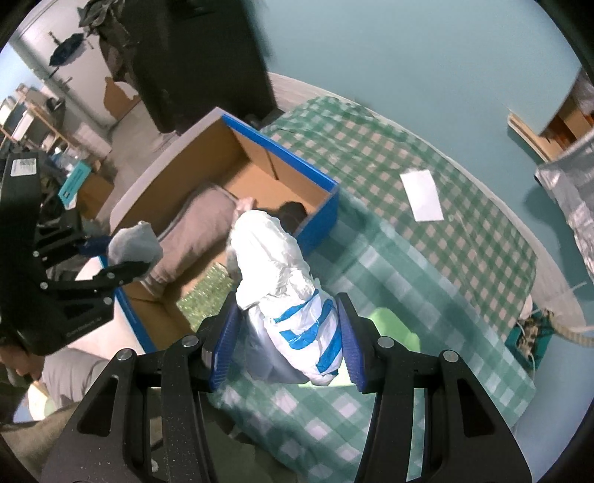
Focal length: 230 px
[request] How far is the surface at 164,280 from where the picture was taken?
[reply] Close to 319 millimetres.
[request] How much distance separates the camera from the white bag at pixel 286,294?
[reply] I'd say 97 millimetres.
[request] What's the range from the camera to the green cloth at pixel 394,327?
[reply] It's about 285 millimetres away.
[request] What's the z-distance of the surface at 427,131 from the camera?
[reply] It's 629 millimetres away.
